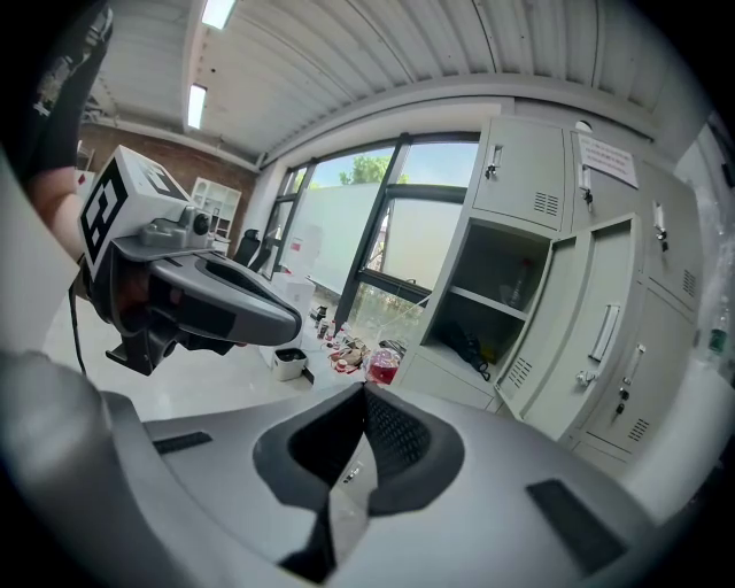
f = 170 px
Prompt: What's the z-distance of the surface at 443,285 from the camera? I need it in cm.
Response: 48.2 centimetres

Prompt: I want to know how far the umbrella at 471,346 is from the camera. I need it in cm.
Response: 51.4 centimetres

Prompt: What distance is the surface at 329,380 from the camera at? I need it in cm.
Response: 100.8 centimetres

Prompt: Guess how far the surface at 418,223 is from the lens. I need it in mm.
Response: 1359 millimetres

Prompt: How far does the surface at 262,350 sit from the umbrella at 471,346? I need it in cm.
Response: 165.1 centimetres

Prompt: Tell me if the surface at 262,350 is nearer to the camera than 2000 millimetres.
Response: yep

